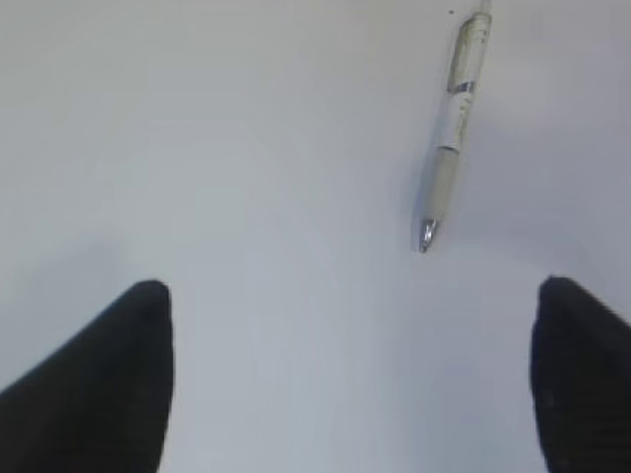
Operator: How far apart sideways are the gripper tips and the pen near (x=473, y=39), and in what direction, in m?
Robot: right by 0.068
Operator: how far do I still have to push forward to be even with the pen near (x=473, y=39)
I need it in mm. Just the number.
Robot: 288
